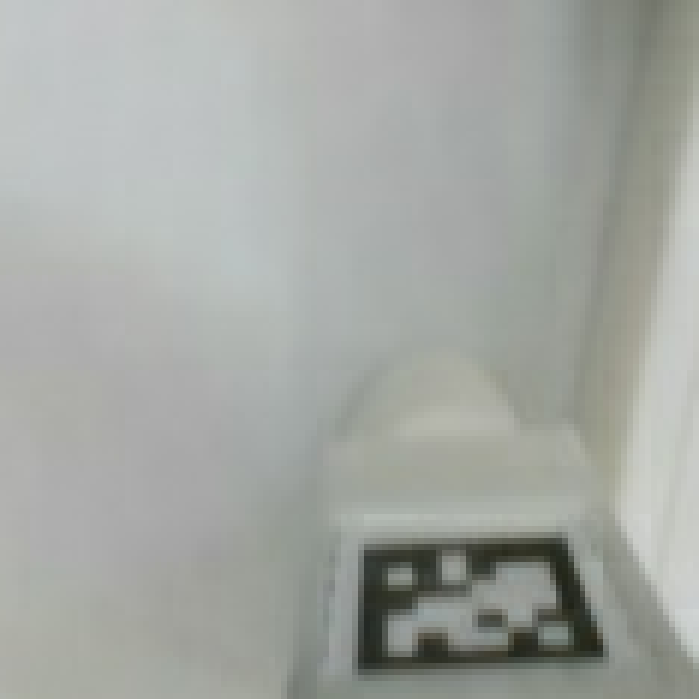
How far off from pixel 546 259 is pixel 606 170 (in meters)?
0.012

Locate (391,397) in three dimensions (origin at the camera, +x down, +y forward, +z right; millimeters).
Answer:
(4, 144, 6)

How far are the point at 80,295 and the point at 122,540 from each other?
0.022 m

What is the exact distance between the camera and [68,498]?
14.9 centimetres

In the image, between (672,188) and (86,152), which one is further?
(86,152)

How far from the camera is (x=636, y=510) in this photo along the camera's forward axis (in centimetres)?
12.0

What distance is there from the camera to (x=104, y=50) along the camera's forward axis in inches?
5.58

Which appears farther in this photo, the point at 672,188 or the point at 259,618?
the point at 259,618

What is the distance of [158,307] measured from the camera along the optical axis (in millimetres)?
146

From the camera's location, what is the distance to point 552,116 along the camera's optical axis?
0.142 metres

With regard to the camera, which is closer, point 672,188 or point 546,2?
point 672,188

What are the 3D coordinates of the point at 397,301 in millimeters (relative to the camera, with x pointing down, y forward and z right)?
(-4, 145, 7)

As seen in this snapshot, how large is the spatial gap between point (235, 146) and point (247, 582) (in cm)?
3.8

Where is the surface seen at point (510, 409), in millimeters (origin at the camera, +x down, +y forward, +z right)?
(5, 145, 25)

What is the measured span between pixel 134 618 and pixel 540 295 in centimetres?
7.0

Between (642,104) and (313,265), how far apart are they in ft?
0.168

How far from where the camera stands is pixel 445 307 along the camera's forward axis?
0.477 ft

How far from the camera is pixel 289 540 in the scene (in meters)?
0.150

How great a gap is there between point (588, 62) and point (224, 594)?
0.073 metres

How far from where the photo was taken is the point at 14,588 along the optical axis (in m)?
0.150

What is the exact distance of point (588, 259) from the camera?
0.473 feet
